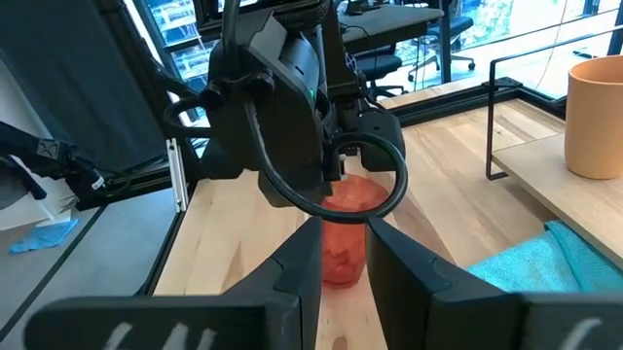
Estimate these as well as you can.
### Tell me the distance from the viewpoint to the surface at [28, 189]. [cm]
245.3 cm

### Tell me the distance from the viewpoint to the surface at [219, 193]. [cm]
64.1 cm

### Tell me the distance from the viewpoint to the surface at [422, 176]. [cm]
53.8 cm

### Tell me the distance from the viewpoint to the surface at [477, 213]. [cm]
43.9 cm

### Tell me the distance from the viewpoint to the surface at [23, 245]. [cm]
236.9 cm

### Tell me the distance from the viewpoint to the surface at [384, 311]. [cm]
8.4 cm

